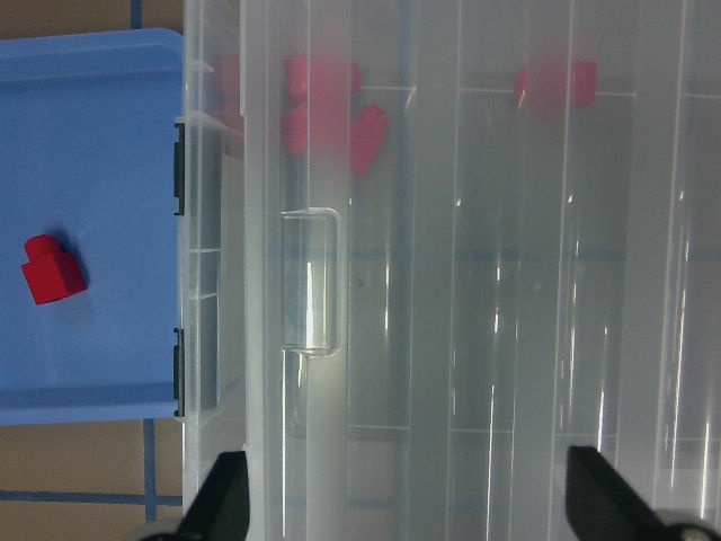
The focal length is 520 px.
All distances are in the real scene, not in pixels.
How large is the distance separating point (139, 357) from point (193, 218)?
0.242 meters

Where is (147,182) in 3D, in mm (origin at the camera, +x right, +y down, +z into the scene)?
(-198, -83, 478)

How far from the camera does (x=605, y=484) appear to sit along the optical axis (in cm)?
12.3

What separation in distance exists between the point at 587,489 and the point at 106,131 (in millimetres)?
487

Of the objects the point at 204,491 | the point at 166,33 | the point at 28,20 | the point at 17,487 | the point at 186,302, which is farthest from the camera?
the point at 17,487

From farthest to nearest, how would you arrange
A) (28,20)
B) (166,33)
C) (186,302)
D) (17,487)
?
1. (17,487)
2. (28,20)
3. (166,33)
4. (186,302)

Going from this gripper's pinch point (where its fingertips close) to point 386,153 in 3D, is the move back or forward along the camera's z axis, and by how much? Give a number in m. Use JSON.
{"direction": "forward", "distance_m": 0.306}

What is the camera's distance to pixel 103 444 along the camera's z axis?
502 millimetres

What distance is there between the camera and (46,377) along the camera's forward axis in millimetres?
499

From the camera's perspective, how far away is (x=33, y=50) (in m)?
0.446

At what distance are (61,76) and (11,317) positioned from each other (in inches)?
9.03

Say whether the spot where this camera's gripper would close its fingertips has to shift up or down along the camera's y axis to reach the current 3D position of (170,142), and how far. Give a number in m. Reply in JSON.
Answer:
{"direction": "up", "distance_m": 0.176}

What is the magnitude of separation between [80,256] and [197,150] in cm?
25.0

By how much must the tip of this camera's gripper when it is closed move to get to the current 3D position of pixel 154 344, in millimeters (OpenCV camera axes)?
(-208, 10, 331)

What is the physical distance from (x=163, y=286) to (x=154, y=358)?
0.069m

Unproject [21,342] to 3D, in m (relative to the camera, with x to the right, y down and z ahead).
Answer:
(-0.325, 0.066, 0.496)

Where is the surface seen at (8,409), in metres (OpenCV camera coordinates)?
(-0.327, 0.126, 0.479)

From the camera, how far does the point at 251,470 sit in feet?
1.378

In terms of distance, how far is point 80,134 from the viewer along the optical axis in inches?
18.78

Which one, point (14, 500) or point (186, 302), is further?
point (14, 500)

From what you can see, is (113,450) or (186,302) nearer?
(186,302)

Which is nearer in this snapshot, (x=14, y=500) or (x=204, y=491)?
(x=204, y=491)

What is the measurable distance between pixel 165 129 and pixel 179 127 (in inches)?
7.29

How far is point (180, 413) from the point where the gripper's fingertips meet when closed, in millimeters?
206

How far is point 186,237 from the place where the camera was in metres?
0.310

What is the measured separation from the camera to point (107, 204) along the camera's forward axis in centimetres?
48.1

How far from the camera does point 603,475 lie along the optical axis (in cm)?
12.7
